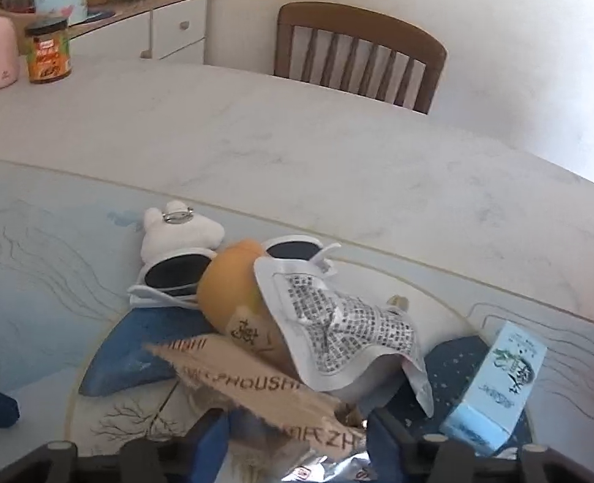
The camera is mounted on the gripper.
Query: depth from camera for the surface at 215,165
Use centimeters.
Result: approximately 38.0 cm
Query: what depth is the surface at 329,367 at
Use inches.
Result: approximately 7.1 in
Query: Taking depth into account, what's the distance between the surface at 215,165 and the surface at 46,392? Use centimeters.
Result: approximately 23.7 cm
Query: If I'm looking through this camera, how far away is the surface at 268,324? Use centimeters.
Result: approximately 19.7 cm
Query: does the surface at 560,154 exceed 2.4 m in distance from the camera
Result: no
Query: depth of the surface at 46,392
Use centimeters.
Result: approximately 19.5 cm
